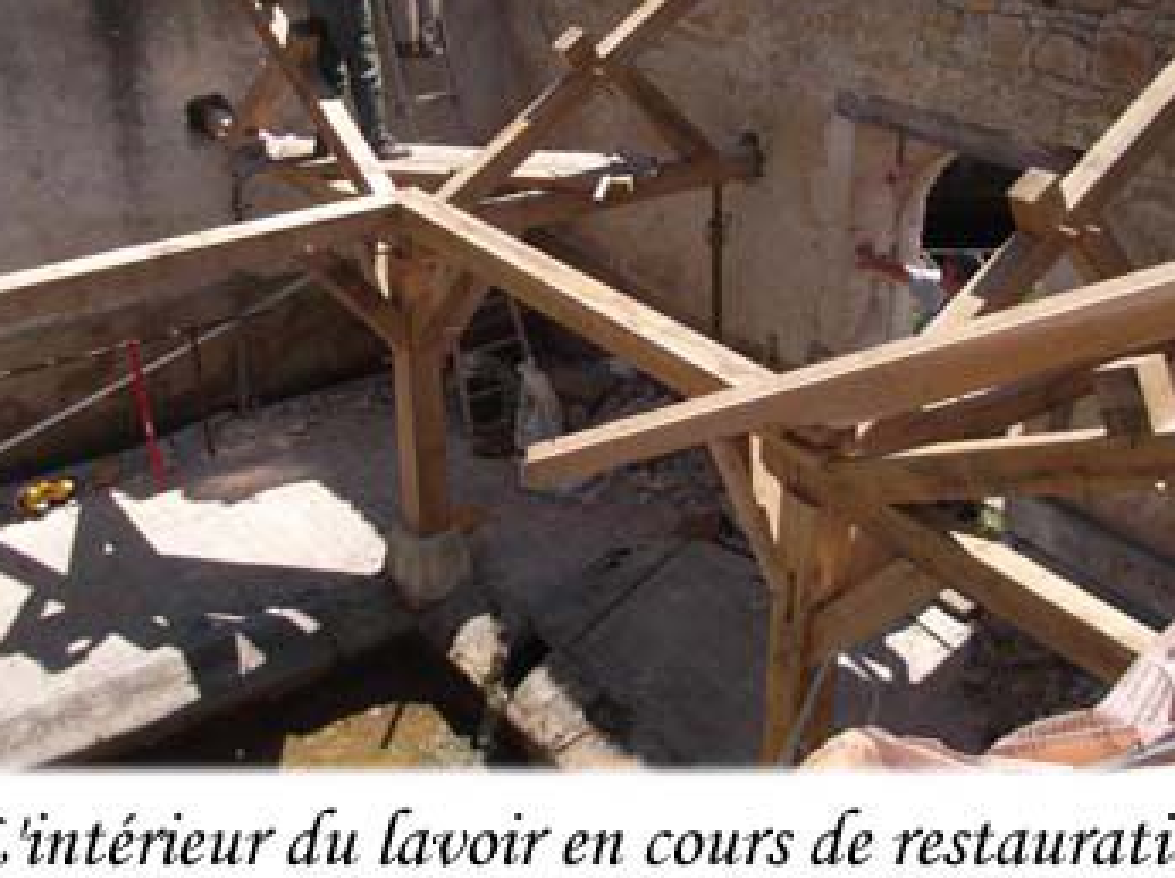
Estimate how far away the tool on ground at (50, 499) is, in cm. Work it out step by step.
Opposite edges: (17, 509), (76, 481)
Actual size ≈ 38.0 cm
Size in pixels = √((76 - 17)² + (509 - 481)²) = 65 px
Focal length ≈ 1340 px
Depth = focal length · actual size / size in pixels = 1340 · 38.0 / 65 = 783.4 cm
